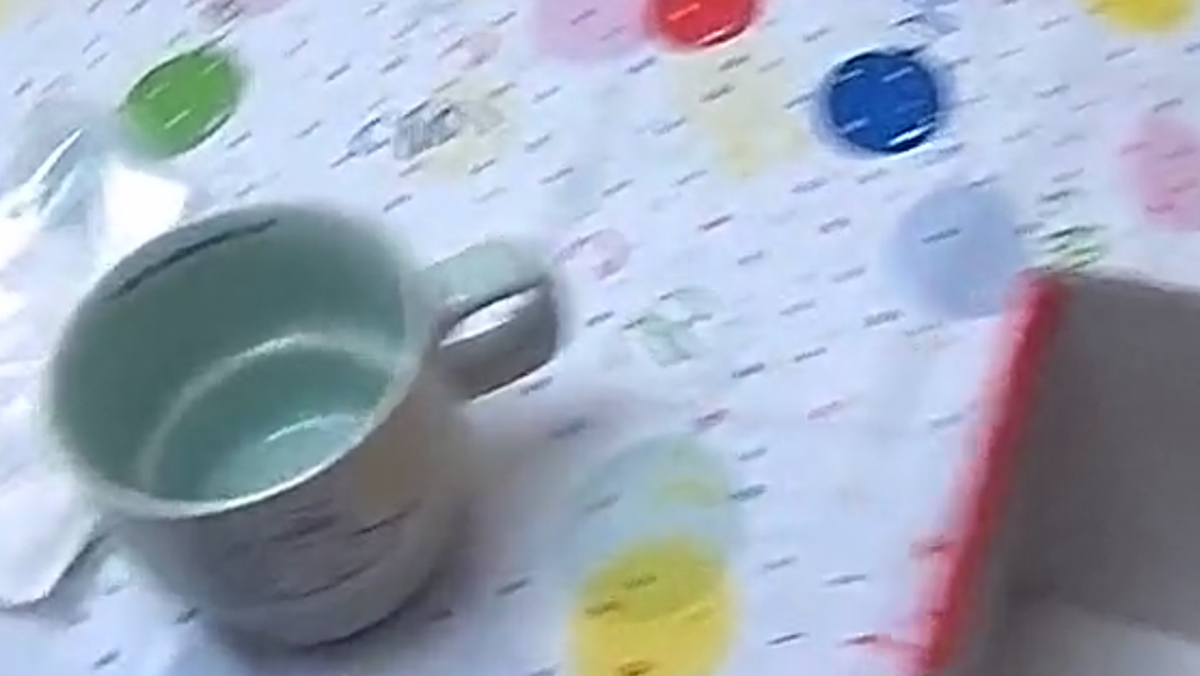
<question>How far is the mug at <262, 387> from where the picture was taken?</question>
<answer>0.418 m</answer>
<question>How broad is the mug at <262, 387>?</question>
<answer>0.105 m</answer>
